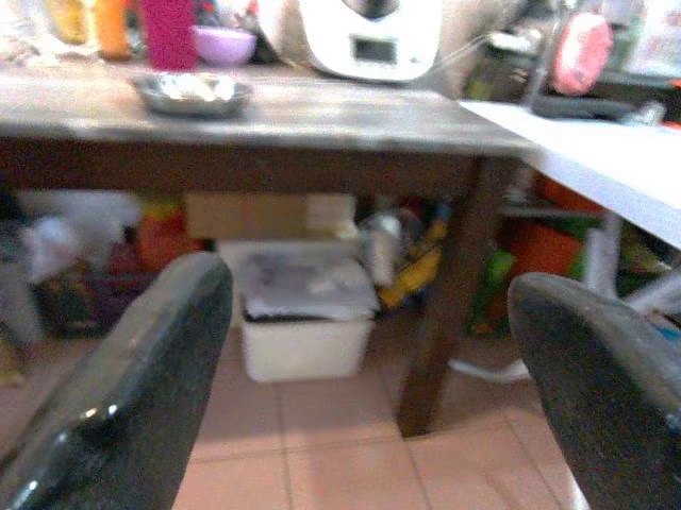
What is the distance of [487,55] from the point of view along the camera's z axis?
3.537ft

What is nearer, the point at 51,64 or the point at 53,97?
the point at 53,97

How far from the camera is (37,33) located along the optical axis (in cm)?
93.3

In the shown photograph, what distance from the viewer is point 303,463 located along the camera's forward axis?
915 mm

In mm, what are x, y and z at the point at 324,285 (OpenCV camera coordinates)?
(-50, 68, 1009)

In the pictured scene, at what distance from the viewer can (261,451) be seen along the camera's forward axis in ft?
3.047

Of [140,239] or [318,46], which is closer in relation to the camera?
[318,46]

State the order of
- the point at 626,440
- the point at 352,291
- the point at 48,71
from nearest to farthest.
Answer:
the point at 626,440 → the point at 48,71 → the point at 352,291

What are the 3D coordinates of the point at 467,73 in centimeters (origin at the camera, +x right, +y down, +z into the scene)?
(34.4, -51.5, 120.2)

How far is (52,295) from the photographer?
105.8 cm

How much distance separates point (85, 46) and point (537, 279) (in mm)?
1135

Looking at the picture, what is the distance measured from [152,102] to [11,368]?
0.840 meters

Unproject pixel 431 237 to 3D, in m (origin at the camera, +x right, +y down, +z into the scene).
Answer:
(0.205, -0.045, 1.027)

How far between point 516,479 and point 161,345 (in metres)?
1.060

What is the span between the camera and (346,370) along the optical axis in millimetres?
1103

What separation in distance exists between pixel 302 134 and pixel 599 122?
2.144ft

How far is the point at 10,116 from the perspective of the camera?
476mm

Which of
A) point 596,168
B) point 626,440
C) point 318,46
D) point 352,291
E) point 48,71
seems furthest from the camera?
point 352,291

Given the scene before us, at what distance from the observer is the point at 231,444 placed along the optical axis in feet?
3.064

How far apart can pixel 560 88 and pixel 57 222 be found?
1192 mm

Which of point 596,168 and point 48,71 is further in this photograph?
point 48,71

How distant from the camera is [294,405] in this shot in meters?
1.030

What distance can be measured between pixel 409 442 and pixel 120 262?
82.3 centimetres
